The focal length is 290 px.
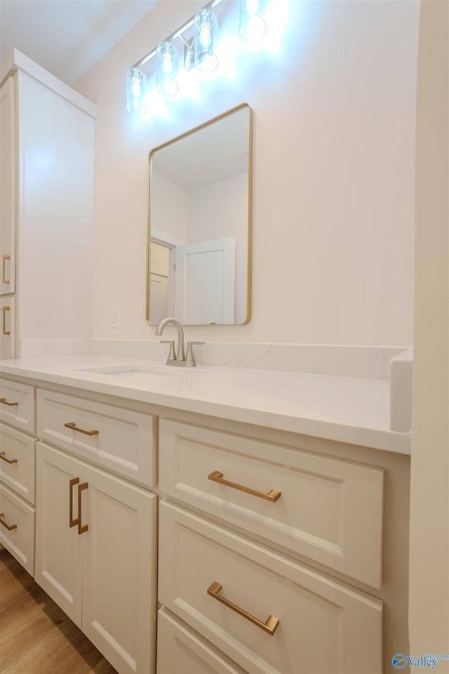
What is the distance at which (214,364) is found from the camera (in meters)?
1.26

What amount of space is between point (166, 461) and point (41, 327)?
4.33 ft

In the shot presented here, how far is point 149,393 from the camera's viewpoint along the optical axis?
0.67 meters

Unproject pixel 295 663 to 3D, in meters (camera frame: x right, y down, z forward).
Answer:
(0.12, 0.54, 0.49)

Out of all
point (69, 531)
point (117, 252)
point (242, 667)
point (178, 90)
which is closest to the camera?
point (242, 667)

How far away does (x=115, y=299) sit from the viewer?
1695 mm

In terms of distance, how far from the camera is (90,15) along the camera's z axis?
1.58m

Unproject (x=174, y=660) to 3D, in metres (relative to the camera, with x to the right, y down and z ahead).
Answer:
(-0.11, 0.71, 0.65)

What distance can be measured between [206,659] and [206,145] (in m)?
1.66

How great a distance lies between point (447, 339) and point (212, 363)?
1.03 m

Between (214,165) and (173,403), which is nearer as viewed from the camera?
(173,403)

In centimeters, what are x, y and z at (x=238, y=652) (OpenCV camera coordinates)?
(3, 59, 55)

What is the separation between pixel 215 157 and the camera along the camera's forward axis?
4.18ft

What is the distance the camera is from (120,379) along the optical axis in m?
0.86

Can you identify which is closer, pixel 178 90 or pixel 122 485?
pixel 122 485

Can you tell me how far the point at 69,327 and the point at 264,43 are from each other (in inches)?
63.2

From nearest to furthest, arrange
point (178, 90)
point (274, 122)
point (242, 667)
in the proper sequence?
1. point (242, 667)
2. point (274, 122)
3. point (178, 90)

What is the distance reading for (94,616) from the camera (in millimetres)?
816

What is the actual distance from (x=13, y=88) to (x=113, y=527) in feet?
6.71

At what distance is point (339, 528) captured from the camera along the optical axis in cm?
44

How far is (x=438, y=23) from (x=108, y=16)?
2086 millimetres

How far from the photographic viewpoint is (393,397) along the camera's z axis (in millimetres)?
398

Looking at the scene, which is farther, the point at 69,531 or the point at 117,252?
the point at 117,252
